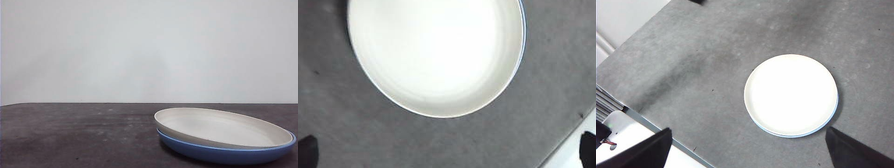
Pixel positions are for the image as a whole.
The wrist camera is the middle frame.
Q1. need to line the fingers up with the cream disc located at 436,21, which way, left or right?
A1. left

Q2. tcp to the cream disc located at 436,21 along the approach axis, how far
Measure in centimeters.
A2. 28.9 cm

